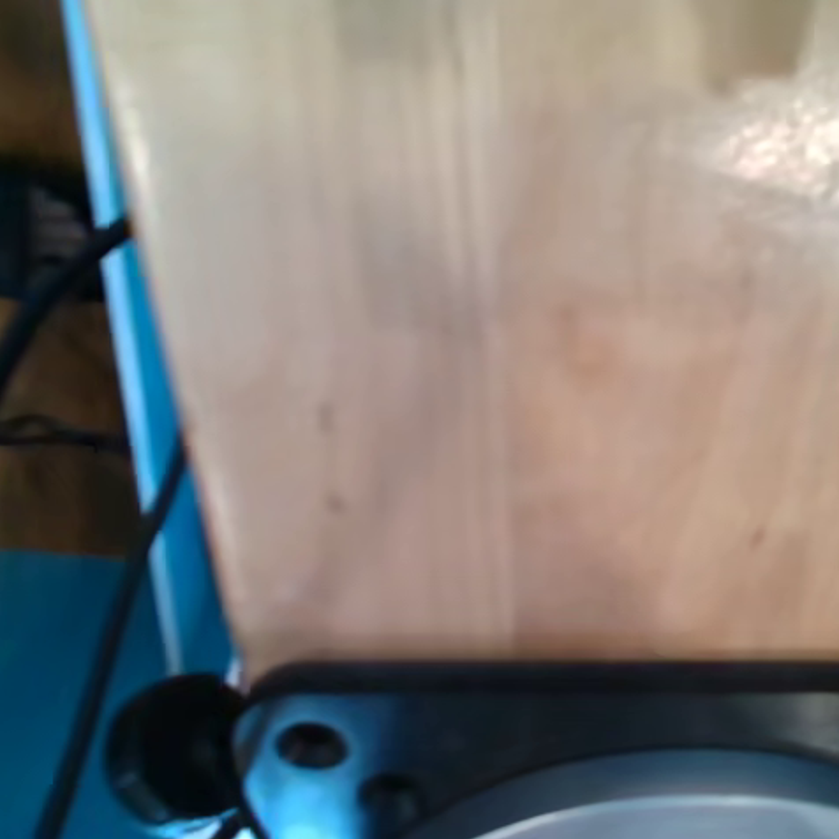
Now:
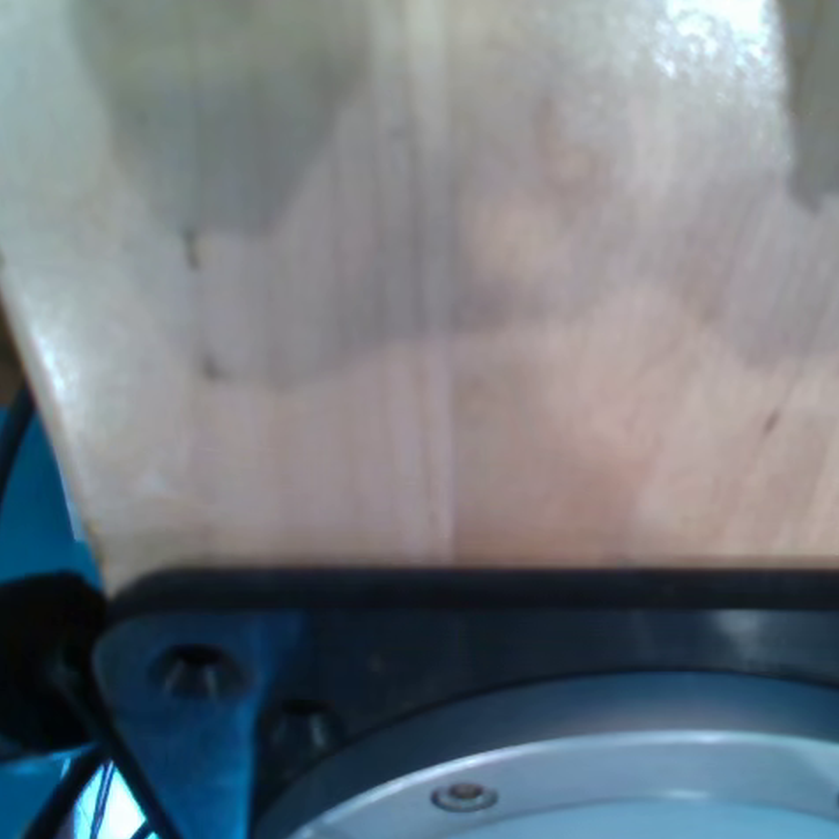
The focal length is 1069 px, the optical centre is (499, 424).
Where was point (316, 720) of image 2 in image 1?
[405, 794]
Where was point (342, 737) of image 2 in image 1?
[426, 809]
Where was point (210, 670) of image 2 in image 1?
[323, 748]
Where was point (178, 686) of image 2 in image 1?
[298, 760]
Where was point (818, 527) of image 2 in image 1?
[808, 625]
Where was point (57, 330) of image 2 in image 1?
[226, 477]
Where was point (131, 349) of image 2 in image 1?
[277, 490]
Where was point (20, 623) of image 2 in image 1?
[176, 710]
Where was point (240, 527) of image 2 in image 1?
[350, 627]
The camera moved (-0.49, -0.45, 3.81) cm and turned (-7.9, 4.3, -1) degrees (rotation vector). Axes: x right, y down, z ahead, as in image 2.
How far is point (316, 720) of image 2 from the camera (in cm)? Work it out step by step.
In image 1: (405, 794)
Lens distortion: small
Without the rotation = (405, 794) rotated by (7.9, -4.3, 1) degrees = (323, 636)
Disparity in y = 636 − 720 = -84 px
Pixels from centre = 636 − 424 = 212 px
Depth = (focal length × move down − pixels from centre × move ahead) / disparity = (1069 × (-0.45) − 212 × 3.81) / (-84) = (-481.05 − 807.72) / (-84) = -1288.77 / (-84) = 15.3 cm
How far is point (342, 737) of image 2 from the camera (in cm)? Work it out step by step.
In image 1: (426, 809)
Lens distortion: small
Without the rotation = (426, 809) rotated by (7.9, -4.3, 1) degrees = (344, 650)
Disparity in y = 650 − 737 = -87 px
Pixels from centre = 650 − 424 = 226 px
Depth = (focal length × move down − pixels from centre × move ahead) / disparity = (1069 × (-0.45) − 226 × 3.81) / (-87) = (-481.05 − 861.06) / (-87) = -1342.11 / (-87) = 15.4 cm
